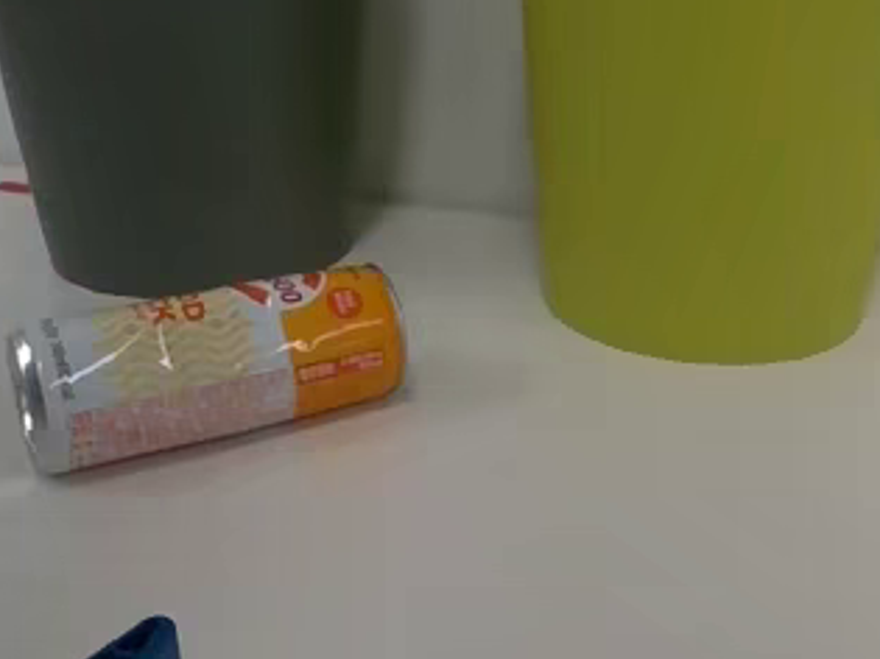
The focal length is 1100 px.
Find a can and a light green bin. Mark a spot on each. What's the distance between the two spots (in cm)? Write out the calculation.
Can: pixel (143, 378), depth ≈ 37.0 cm
Light green bin: pixel (727, 48), depth ≈ 41.4 cm
Gap across the image ≈ 23.8 cm
Depth gap = 41.4 − 37.0 = 4.4 cm
Distance = √(gap across the image² + depth gap²) = √(23.8² + 4.4²) = 24.2 cm
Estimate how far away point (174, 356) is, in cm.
37.6
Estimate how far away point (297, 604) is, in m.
0.320
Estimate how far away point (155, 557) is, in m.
0.338
